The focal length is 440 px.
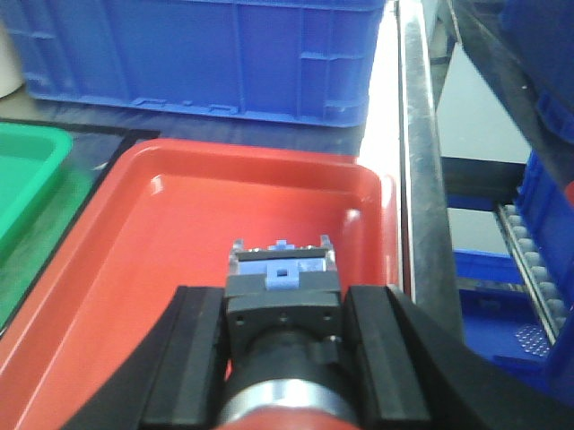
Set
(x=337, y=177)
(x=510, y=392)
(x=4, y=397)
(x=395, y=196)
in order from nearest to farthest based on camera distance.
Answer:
(x=510, y=392) → (x=4, y=397) → (x=395, y=196) → (x=337, y=177)

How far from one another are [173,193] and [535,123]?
0.386 meters

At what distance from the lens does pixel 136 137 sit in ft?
1.631

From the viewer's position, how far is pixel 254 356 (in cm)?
9.9

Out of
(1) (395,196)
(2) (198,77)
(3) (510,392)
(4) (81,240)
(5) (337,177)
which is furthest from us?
(2) (198,77)

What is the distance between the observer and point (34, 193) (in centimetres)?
39.4

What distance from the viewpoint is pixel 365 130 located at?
500 millimetres

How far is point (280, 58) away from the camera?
1.495ft

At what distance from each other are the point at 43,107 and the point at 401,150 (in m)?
0.424

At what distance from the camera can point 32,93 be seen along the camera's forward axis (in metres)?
0.539

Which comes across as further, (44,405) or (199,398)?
(44,405)

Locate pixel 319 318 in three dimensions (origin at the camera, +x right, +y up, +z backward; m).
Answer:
(0.008, -0.028, -0.105)

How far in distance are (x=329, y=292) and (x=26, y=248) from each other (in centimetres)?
36.7

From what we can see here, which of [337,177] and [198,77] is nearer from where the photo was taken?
[337,177]

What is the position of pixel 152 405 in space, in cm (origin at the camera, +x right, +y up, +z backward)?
(-2.3, -3.5, -7.7)

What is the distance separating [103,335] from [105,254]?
7.4 centimetres

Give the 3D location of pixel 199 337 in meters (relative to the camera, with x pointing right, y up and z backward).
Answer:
(-0.019, -0.029, -0.096)

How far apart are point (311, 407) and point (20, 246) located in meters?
0.388

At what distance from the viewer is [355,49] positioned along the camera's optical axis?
0.438 meters

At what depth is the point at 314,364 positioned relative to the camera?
0.093 m

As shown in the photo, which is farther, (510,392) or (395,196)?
(395,196)

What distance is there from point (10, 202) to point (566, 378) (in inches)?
24.21

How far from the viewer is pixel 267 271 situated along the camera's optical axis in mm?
117
